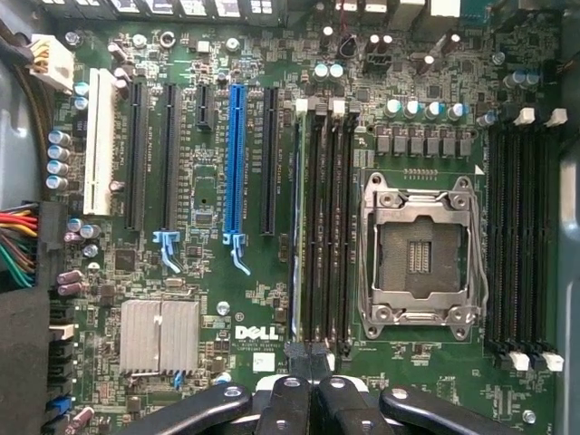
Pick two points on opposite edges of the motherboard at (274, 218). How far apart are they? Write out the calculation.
Physical size ≈ 30.9 cm
Edges: (70, 218), (554, 218)
Size in the image = 554 − 70 = 484 px
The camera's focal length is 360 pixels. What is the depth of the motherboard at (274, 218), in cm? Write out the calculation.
Depth = focal length × physical size ÷ size in the image = 360 × 30.9 ÷ 484 = 23.0 cm
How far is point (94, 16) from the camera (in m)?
0.223
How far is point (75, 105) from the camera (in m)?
0.215
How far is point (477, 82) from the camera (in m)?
0.231
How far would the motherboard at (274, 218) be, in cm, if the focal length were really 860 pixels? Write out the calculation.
Depth = focal length × physical size ÷ size in the image = 860 × 30.9 ÷ 484 = 54.9 cm
